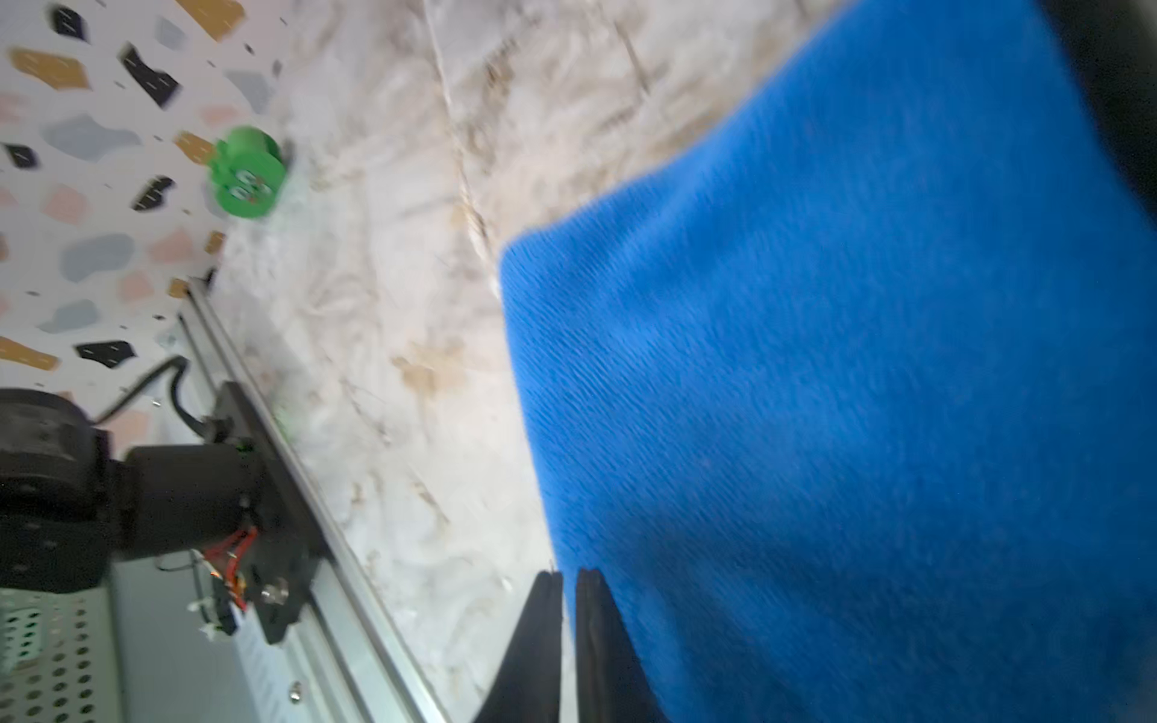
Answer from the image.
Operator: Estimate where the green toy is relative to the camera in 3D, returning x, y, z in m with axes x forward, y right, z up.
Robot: (0.324, -0.259, 0.140)
